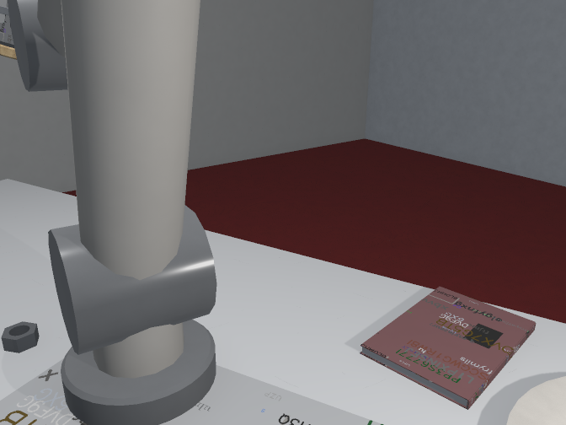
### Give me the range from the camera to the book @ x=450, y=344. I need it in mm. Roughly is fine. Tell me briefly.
Somewhere near 543 millimeters.

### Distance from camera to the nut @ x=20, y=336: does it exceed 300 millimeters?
Yes

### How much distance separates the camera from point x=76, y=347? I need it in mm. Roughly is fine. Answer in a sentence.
I'd estimate 426 millimeters.

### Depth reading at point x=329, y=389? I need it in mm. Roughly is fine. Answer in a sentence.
The depth is 492 millimeters.

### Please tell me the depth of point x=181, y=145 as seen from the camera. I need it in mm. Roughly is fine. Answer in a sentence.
I'd say 367 millimeters.

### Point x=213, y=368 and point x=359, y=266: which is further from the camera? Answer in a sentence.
That would be point x=359, y=266.

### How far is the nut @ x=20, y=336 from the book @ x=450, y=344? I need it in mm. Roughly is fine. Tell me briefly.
Estimated: 465 millimeters.

